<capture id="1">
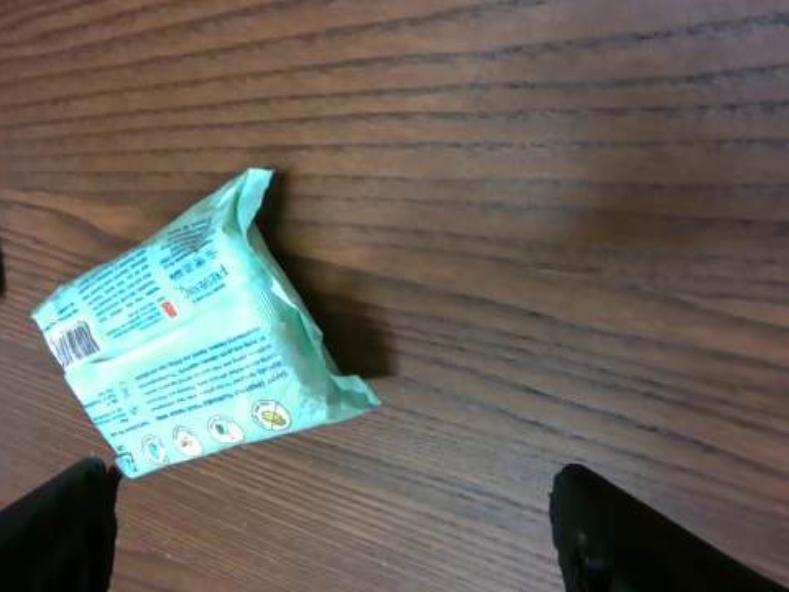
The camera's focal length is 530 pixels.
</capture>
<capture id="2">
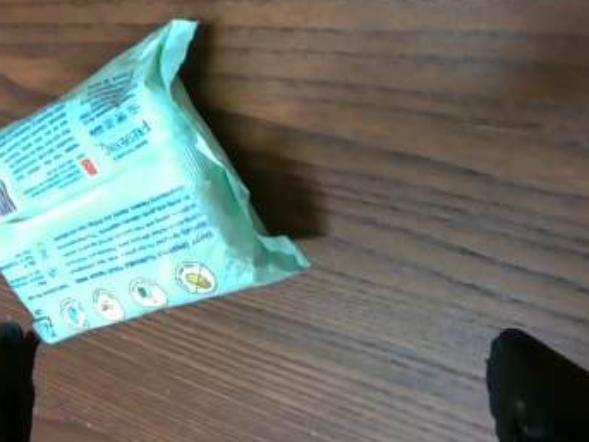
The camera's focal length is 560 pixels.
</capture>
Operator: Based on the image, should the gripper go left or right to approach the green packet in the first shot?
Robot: Left.
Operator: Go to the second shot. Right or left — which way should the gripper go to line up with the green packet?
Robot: Left.
